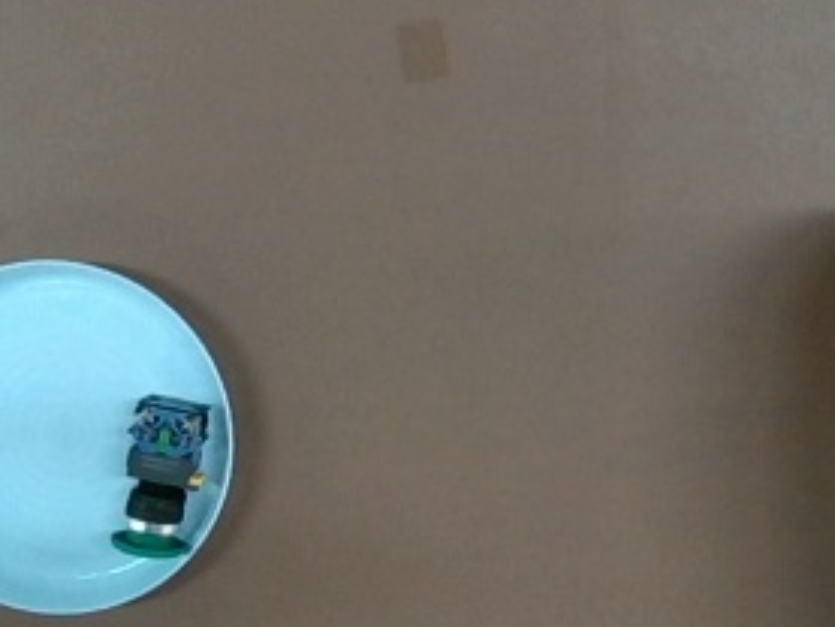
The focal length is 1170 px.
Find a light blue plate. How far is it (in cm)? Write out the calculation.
Location: (22, 372)
Opposite edges: (54, 260), (54, 613)
Apparent size = 613 - 260 = 353 px
Actual size ~ 18.4 cm
Distance = focal length * actual size / apparent size = 1170 * 18.4 / 353 = 61.0 cm
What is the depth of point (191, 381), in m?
0.61
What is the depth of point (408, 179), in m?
0.60
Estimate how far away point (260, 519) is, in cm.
61.8
